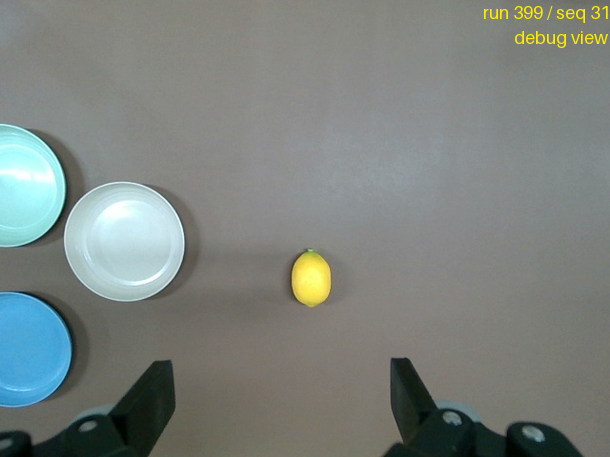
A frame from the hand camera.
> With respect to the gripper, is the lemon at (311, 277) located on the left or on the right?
That's right.
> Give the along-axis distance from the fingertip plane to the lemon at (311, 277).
Still 399mm.
